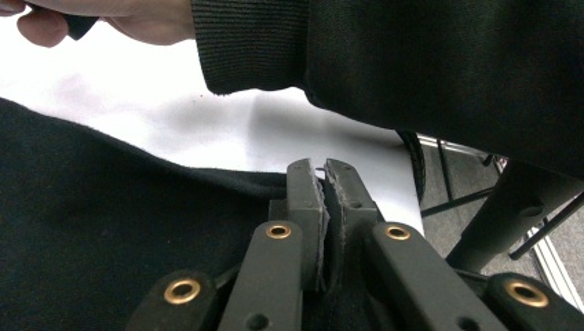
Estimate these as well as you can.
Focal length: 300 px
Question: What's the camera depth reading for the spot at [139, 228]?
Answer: Approx. 151 millimeters

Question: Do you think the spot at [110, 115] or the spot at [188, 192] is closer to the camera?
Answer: The spot at [188, 192]

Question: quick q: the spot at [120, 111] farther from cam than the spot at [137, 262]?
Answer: Yes

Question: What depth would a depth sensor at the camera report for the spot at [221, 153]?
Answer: Approx. 200 millimeters

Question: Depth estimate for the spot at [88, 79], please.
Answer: Approx. 223 millimeters

